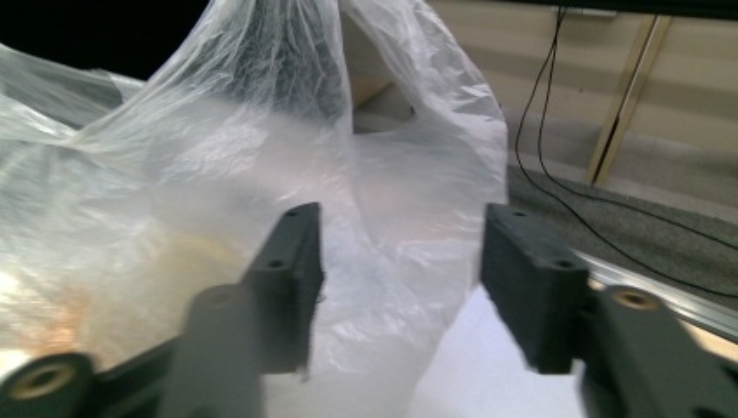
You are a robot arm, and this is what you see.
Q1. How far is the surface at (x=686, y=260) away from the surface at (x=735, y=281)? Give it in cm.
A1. 11.6

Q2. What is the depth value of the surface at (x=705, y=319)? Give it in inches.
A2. 13.1

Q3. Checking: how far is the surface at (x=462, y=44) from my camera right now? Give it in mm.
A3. 1394

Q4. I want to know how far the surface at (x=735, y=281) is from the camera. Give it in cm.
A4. 108.2

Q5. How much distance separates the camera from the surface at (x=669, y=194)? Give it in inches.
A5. 52.8

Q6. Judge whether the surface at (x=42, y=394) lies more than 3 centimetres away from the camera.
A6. Yep.

